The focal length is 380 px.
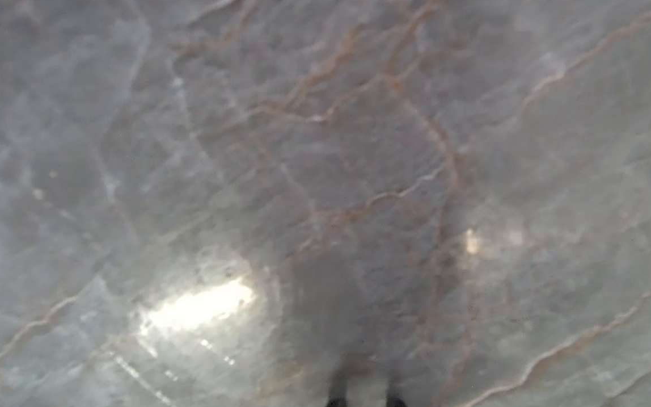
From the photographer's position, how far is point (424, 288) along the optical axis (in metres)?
0.08

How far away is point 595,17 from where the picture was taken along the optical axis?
58mm

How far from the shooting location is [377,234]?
0.07m

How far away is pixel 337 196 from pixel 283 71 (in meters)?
0.02

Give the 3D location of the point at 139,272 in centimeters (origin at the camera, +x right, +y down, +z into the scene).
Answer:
(-3.7, 1.3, 8.0)

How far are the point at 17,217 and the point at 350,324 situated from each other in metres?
0.07

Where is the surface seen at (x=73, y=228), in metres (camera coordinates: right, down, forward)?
(-0.047, 0.005, 0.077)

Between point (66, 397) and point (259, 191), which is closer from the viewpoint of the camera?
point (259, 191)

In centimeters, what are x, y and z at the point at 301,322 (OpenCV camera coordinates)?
(-0.5, 2.4, 8.3)

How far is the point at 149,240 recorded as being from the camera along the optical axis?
0.08 metres

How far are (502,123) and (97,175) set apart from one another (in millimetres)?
73

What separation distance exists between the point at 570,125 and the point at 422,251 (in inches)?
1.34

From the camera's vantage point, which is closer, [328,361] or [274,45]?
[274,45]

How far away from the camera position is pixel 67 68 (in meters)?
0.07

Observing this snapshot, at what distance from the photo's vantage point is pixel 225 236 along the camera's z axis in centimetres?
7.6

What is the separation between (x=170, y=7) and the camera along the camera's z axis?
0.202 feet

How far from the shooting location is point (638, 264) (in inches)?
2.90

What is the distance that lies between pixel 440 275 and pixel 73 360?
3.27 inches

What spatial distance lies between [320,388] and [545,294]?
5.5 centimetres

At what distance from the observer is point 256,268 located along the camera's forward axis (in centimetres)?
7.8
